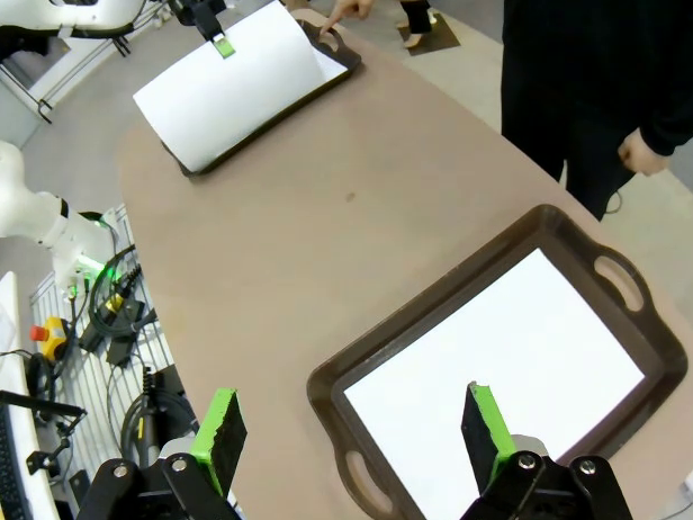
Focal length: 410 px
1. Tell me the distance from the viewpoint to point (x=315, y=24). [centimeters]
83.2 cm
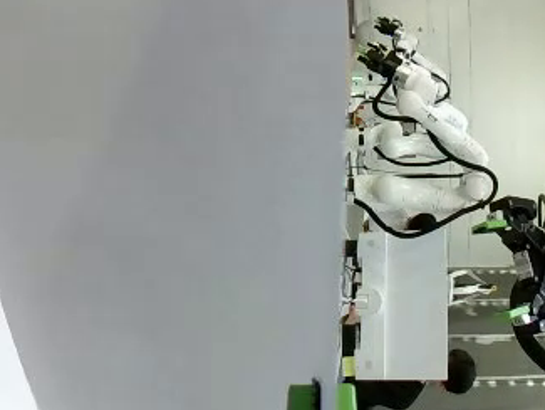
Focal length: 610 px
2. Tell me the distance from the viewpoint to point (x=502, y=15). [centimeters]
476.7 cm
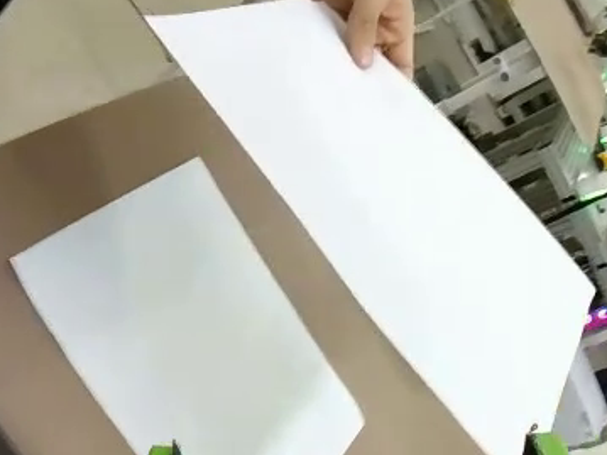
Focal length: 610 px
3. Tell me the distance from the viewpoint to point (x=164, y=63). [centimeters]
184.3 cm
